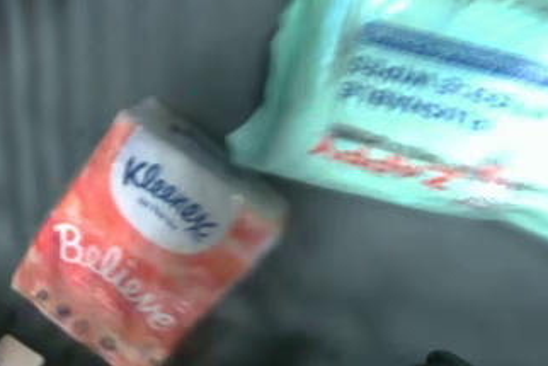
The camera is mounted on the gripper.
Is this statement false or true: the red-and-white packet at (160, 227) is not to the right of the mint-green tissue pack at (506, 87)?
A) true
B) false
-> A)
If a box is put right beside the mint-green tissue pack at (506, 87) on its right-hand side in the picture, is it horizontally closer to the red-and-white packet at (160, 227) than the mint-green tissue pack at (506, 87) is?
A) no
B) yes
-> A)
